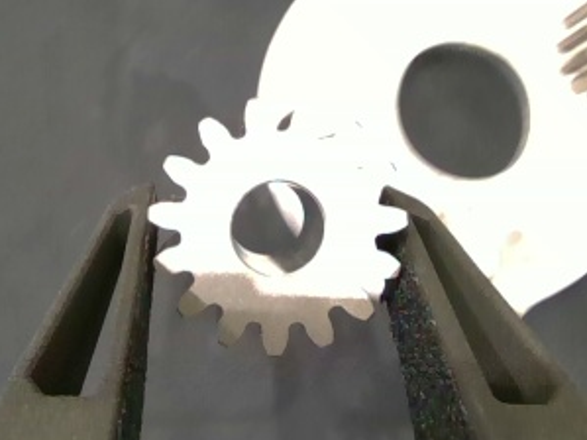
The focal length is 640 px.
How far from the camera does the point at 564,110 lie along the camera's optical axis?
23.9 cm

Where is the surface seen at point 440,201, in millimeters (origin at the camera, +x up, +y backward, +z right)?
(6, -228, 50)

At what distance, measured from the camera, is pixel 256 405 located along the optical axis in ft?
0.738

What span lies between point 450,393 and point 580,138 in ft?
0.597

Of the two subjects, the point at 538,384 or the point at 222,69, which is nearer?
the point at 538,384

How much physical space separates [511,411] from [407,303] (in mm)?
28

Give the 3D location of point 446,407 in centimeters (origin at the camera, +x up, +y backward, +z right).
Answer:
(-2.4, -8.6, 2.0)

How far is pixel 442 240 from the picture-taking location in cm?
10.3

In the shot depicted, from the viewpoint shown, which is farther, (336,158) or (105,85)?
(105,85)

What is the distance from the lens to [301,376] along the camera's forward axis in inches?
8.95

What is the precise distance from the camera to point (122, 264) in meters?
0.099

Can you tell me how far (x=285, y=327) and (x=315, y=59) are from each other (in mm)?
145

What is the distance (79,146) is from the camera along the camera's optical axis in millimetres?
221

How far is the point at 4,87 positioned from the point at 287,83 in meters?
0.102

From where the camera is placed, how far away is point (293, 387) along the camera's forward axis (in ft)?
0.744

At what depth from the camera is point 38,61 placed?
0.725 ft
